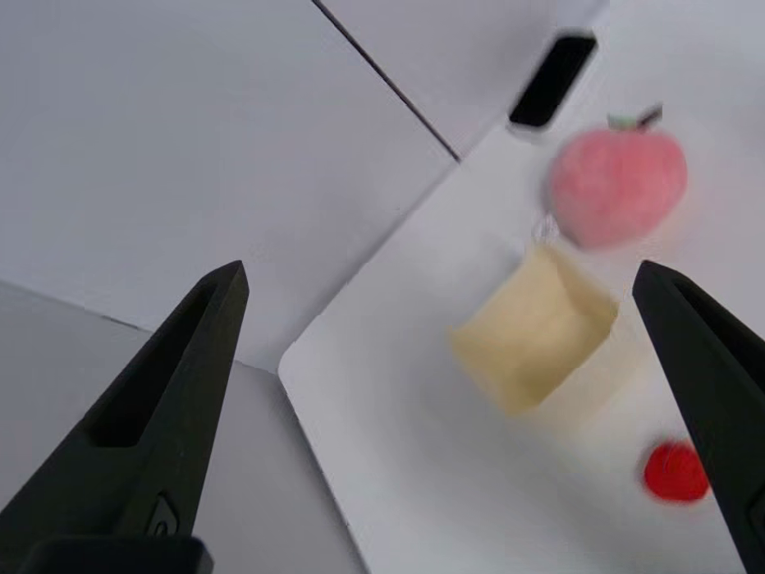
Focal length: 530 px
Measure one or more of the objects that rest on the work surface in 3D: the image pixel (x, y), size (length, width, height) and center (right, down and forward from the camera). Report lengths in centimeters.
- pink plush peach: [612, 185]; [14.8, 11.5, 8.3]; [21.7, -11.2, 49.7] cm
- beige sticky note pad: [550, 334]; [12.1, 10.2, 11.6]; [15.0, 5.4, 44.6] cm

